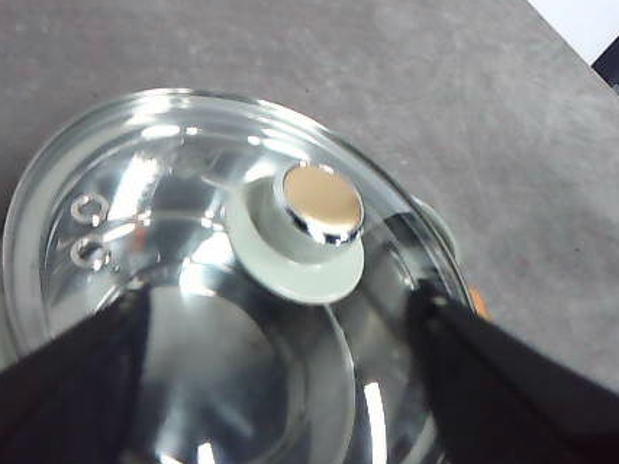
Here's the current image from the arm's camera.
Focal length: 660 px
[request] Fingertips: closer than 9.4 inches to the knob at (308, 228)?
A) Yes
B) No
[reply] A
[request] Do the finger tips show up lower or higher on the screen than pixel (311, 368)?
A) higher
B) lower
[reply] A
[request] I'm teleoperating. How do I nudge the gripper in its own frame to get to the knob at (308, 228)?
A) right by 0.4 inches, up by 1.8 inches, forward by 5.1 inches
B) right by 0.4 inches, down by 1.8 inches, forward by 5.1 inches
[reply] B
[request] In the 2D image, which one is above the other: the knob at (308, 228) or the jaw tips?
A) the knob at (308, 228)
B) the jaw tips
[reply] A
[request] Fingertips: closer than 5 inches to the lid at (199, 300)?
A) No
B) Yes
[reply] A
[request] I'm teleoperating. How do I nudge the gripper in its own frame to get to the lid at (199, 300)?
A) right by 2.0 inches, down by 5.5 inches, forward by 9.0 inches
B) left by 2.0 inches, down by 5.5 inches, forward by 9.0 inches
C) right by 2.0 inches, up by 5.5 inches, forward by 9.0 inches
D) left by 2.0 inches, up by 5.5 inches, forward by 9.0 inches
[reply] B
